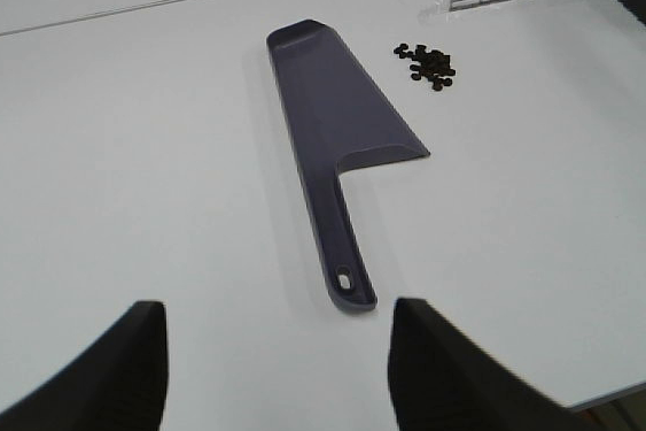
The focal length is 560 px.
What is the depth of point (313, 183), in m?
0.485
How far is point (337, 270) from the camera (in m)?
0.426
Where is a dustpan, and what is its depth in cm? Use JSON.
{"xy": [342, 137], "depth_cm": 52.0}
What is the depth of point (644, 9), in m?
0.614
